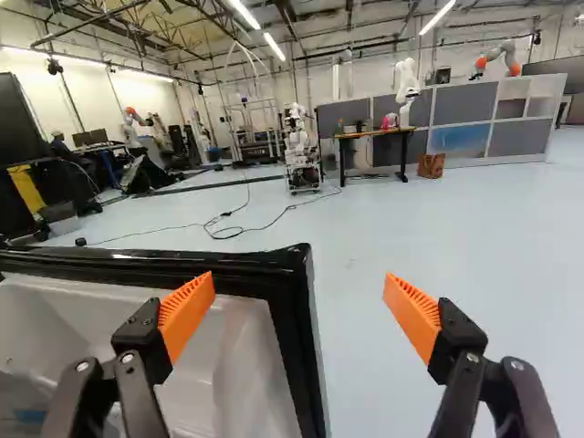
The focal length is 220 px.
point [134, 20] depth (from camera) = 530 centimeters
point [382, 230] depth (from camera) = 190 centimeters
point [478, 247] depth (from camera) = 149 centimeters
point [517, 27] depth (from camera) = 586 centimeters
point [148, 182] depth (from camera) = 460 centimeters
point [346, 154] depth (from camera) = 363 centimeters
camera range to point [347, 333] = 99 centimeters
